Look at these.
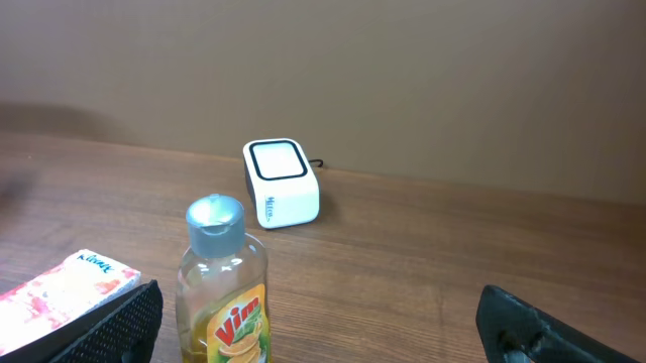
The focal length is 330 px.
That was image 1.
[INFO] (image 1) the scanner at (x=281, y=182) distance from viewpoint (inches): 17.6
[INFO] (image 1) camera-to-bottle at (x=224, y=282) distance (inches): 7.4
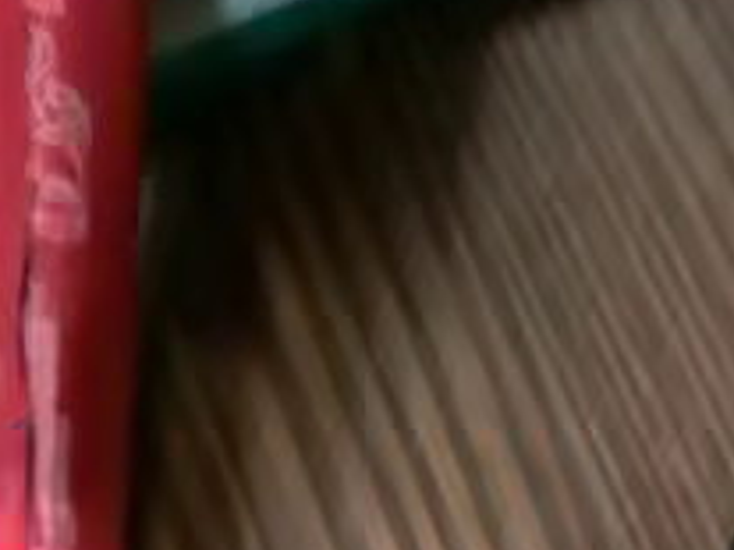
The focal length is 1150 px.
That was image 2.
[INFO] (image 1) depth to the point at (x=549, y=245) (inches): 17.6
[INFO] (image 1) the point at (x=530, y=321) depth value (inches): 2.9
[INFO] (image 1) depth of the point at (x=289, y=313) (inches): 12.7
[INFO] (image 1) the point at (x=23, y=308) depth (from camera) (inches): 7.0
